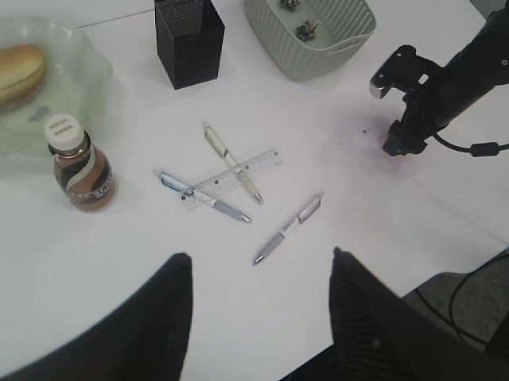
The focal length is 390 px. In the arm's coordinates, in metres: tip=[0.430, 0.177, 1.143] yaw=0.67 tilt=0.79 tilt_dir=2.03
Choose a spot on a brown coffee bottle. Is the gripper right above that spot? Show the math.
Brown coffee bottle: pixel (83, 174)
Going straight down, the gripper lands at: (191, 326)
Gap right in the image ≈ -0.127 m
Gap up in the image ≈ 0.143 m
Image right, in the arm's axes = (cos(yaw), sin(yaw)) = (cos(0.67), sin(0.67)) = (0.784, 0.621)
Image up, in the arm's axes = (-sin(yaw), cos(yaw)) = (-0.621, 0.784)
Move = gap right · image right + gap up · image up = -0.127 · (0.784, 0.621) + 0.143 · (-0.621, 0.784) = (-0.188, 0.033) m
Target = tip + move = (0.430, 0.177) + (-0.188, 0.033) = (0.242, 0.210) m
Length of the move = √((-0.188)² + 0.033²) = 0.191 m
Lined up (within 0.02 m)? 0.191 ≥ 0.02, so no
